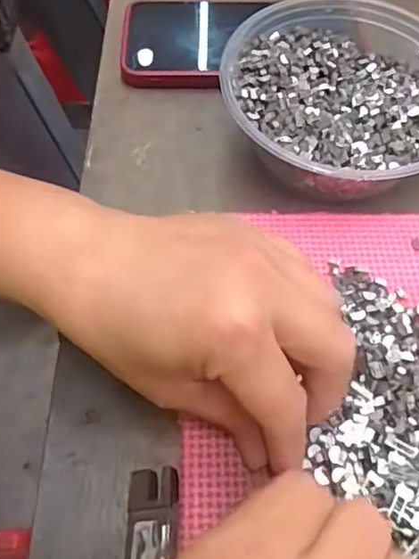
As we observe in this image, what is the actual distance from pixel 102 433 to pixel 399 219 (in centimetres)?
18.5

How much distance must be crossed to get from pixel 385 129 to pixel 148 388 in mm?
182

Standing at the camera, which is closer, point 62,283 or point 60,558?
point 62,283

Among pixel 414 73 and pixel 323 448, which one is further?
pixel 414 73

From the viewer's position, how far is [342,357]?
0.702 ft

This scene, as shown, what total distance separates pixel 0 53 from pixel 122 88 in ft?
0.759

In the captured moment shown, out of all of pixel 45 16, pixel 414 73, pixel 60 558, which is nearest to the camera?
pixel 60 558

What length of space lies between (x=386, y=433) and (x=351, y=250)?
0.295ft

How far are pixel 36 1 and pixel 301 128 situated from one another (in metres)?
0.618

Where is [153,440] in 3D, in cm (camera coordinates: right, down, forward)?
(-2.5, 7.1, 27.1)

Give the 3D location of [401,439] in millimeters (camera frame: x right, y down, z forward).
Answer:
(80, 64, 248)

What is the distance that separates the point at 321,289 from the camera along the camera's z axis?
220mm

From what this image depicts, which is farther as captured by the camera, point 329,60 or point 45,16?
point 45,16

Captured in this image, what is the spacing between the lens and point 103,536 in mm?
256

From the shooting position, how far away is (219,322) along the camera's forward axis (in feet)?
0.631

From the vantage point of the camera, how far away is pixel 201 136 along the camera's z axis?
347mm

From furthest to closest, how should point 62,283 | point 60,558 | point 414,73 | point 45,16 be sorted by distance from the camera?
point 45,16 → point 414,73 → point 60,558 → point 62,283

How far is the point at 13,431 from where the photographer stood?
0.982m

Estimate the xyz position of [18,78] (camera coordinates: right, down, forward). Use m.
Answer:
(-0.195, -0.206, 0.549)

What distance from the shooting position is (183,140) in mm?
343

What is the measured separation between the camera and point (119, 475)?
26.3 centimetres

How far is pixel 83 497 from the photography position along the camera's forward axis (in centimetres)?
25.9
